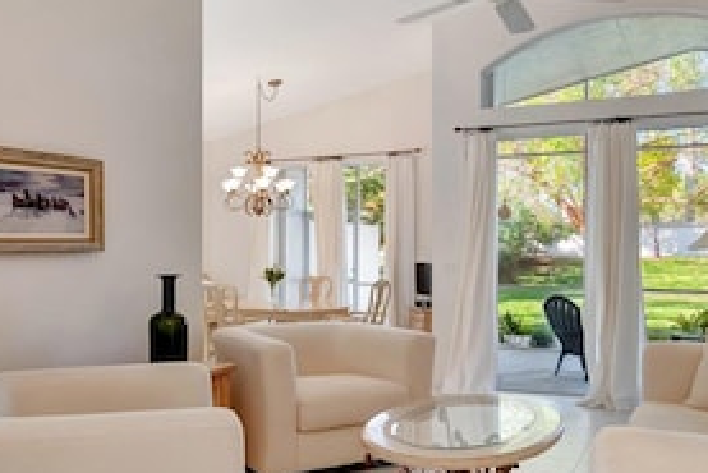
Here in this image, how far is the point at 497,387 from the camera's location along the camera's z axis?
640 centimetres

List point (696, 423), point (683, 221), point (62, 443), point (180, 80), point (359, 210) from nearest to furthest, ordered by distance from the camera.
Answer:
point (62, 443), point (696, 423), point (180, 80), point (683, 221), point (359, 210)

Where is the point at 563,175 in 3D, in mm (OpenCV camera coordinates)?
(1769, -510, 6339)

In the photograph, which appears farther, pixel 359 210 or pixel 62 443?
pixel 359 210

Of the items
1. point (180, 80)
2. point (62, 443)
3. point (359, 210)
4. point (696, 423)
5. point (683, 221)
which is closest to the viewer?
point (62, 443)

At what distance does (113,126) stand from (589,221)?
12.5 ft

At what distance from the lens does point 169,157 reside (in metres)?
4.09

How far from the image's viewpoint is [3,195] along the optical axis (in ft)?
10.3

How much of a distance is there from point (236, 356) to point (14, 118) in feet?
5.37

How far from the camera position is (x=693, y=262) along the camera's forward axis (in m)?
5.86

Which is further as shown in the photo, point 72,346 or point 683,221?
point 683,221

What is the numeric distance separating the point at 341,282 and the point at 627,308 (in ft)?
11.5

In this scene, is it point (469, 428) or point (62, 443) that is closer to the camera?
point (62, 443)

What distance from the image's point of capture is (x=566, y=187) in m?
6.34

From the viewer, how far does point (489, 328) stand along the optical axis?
6.23 metres

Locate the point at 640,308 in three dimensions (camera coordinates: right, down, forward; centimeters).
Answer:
(223, 57, 583)

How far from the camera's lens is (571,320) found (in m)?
6.37

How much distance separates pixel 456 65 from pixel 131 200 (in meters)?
3.52

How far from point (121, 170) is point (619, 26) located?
4135mm

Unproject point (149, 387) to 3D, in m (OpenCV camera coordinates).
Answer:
(-0.82, 0.61, 2.97)

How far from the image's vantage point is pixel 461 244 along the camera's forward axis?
20.7 ft

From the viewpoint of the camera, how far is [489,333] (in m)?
6.22

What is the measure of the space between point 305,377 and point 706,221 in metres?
3.39
